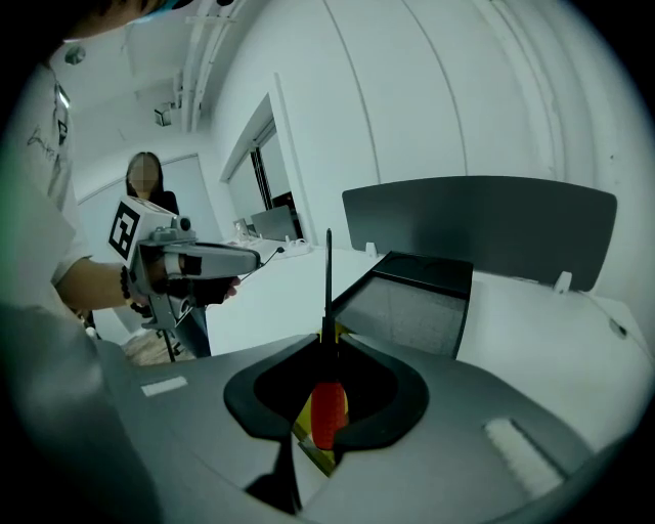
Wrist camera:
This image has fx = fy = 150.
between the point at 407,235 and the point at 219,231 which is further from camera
the point at 219,231
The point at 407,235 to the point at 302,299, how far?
36.4 centimetres
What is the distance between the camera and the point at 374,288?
30.3 centimetres
